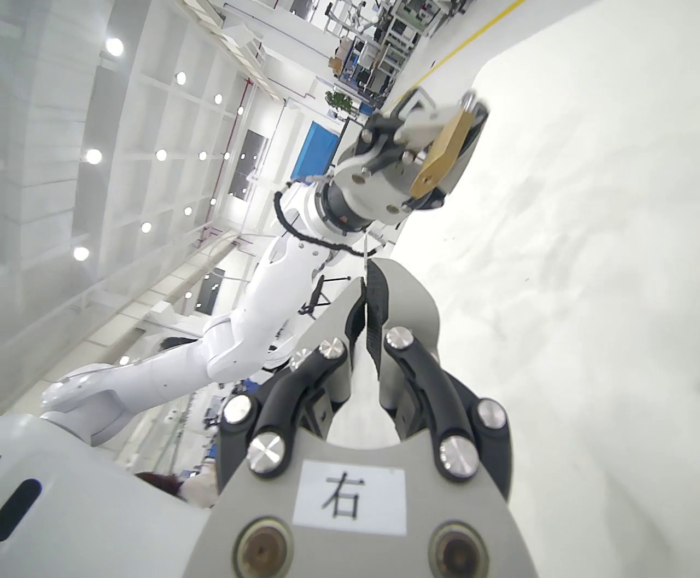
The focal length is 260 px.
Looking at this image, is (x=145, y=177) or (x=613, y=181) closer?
(x=613, y=181)

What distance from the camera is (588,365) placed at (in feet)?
0.604

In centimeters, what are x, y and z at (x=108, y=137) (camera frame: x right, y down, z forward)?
(-344.1, -191.1, 340.1)

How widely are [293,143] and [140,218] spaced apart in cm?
355.5

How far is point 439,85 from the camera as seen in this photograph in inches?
118.90

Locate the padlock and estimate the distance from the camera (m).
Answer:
(443, 151), 0.138 m

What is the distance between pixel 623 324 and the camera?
0.564 ft

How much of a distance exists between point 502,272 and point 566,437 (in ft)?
0.558

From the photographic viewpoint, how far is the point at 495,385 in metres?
0.256

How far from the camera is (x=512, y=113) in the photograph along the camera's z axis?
0.373 meters

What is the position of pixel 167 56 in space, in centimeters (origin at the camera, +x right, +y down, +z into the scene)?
(-286.6, -334.5, 373.9)

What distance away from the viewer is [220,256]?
247.07 inches

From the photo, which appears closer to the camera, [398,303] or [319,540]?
[319,540]

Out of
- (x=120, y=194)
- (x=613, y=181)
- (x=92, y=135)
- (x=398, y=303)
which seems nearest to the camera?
(x=398, y=303)

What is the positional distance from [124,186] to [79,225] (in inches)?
36.37

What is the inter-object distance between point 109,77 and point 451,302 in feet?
16.239

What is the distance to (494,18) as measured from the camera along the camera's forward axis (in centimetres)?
224.3

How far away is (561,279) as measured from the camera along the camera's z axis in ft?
0.749

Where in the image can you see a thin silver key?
(366, 251)
